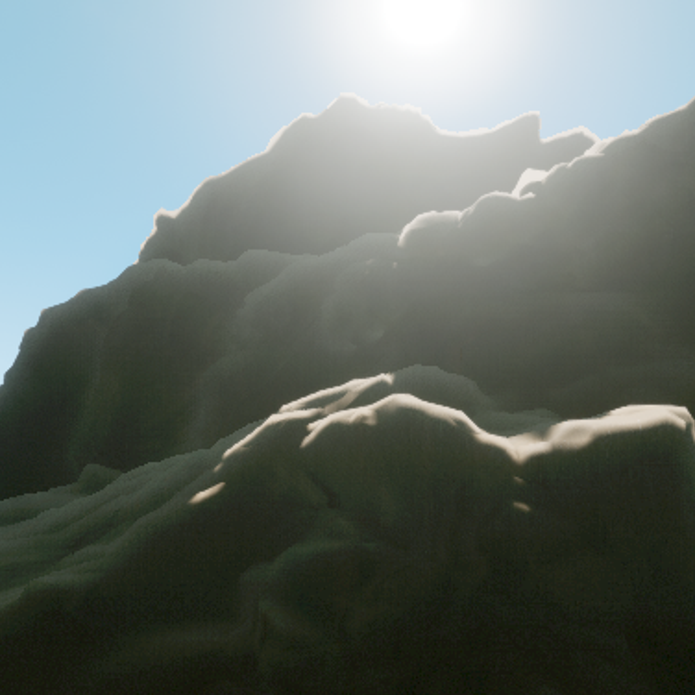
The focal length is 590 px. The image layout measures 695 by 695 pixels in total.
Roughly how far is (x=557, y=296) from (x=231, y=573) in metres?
12.7

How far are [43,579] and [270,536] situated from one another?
3687 mm

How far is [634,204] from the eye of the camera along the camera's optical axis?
19.7 metres

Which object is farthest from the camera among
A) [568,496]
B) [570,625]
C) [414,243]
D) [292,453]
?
[414,243]

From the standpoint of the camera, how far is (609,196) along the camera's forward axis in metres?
19.9

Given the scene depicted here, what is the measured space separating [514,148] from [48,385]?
4157 centimetres

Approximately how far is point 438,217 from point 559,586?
15879mm

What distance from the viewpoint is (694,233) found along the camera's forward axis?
62.1 ft

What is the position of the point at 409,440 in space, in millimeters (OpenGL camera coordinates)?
(959, -1491, -9374)

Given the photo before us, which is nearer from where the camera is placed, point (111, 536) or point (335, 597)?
point (335, 597)

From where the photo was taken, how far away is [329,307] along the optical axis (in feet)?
69.8

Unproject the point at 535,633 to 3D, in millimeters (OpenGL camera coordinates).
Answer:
(2264, -3480, -7164)

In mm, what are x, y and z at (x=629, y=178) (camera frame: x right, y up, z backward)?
(8871, 5316, -19549)

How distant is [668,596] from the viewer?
23.5ft

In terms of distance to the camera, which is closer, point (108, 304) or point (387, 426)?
point (387, 426)

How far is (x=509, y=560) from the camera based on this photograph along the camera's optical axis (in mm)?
7717

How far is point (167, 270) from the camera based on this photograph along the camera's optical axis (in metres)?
30.8

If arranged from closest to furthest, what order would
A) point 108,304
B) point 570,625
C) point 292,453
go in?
point 570,625 → point 292,453 → point 108,304

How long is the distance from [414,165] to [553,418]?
136 ft

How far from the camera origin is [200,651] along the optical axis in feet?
27.2

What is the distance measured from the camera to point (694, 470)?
809 centimetres

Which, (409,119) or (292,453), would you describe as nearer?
(292,453)

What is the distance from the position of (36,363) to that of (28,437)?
384 centimetres
